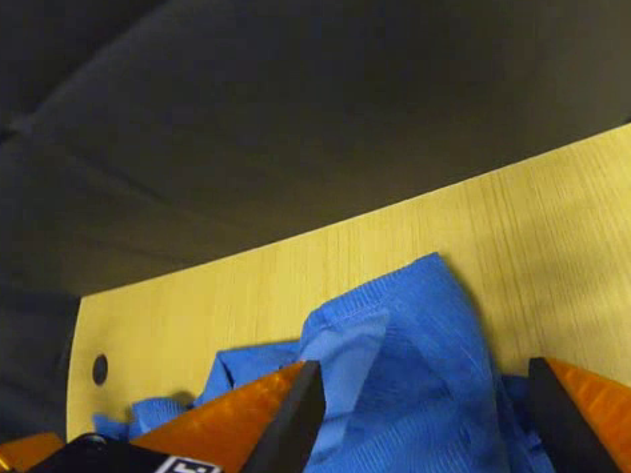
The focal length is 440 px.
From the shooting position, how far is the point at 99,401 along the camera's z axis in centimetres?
52.8

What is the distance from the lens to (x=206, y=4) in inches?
5.74

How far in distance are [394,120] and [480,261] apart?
0.12 m

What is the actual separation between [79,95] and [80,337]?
590mm

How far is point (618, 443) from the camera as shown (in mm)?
72

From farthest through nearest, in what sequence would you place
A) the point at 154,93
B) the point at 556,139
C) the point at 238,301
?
the point at 238,301, the point at 556,139, the point at 154,93

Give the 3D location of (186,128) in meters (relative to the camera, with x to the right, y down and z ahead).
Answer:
(-0.077, -0.067, 0.231)

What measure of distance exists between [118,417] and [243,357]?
0.30 m

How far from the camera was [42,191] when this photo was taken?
299 millimetres

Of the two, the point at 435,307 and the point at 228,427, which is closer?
the point at 228,427

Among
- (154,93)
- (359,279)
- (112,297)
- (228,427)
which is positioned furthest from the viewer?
(112,297)

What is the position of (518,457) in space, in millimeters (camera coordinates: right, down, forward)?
(97, 139, 181)

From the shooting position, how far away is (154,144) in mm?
245

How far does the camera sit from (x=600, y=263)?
0.684ft

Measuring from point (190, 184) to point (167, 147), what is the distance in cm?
5.0

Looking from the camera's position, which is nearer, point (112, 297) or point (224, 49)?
point (224, 49)

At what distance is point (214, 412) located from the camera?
0.12 metres

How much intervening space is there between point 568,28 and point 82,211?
1.256 ft

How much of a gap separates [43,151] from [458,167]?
29.2 cm

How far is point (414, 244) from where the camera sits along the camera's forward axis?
30.2 centimetres

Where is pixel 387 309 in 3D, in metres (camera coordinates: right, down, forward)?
(0.045, 0.055, 0.272)

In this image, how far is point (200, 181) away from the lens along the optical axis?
29.1 centimetres

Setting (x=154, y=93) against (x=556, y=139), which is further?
(x=556, y=139)
